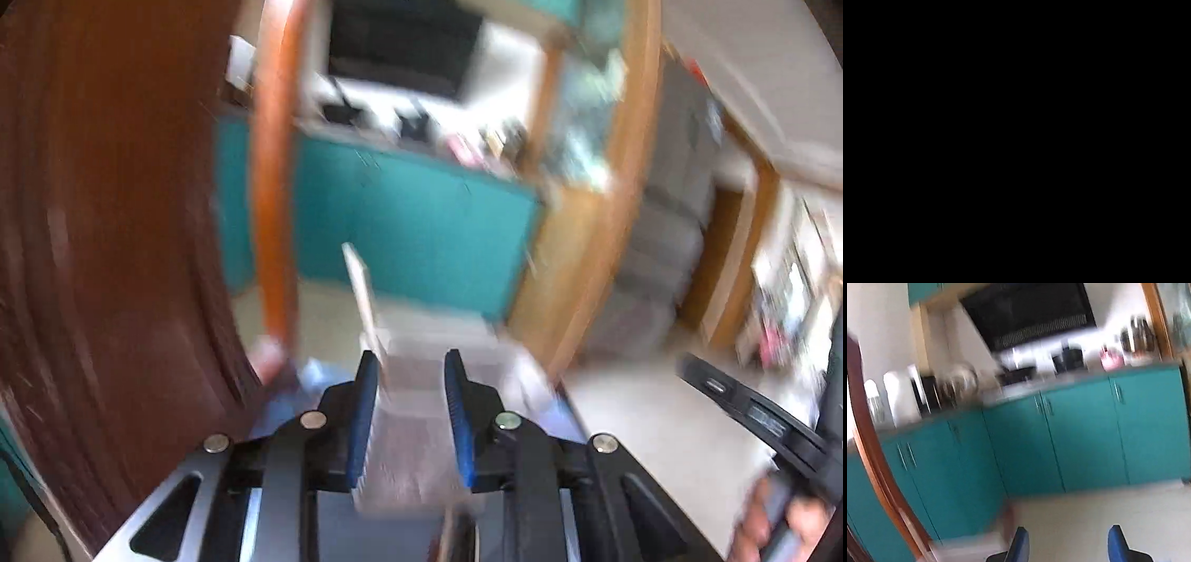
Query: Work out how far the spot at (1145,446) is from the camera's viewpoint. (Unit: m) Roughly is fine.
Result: 1.3 m
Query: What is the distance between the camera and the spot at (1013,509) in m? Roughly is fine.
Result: 1.7 m
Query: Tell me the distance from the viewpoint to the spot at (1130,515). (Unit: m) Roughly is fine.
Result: 1.2 m
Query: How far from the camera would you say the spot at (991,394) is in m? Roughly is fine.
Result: 1.9 m
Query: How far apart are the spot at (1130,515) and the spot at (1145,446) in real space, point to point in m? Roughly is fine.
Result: 0.4 m
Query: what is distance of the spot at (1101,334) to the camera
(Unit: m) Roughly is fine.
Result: 1.8 m
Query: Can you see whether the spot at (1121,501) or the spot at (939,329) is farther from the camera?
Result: the spot at (939,329)
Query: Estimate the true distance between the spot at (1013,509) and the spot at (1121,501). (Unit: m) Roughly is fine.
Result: 0.8 m
